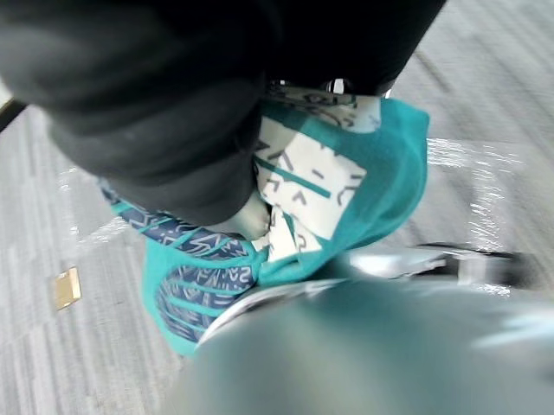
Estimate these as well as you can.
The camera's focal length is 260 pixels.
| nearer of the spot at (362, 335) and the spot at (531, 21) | spot at (362, 335) |
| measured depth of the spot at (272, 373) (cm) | 9 |
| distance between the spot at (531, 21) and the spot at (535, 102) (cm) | 26 |
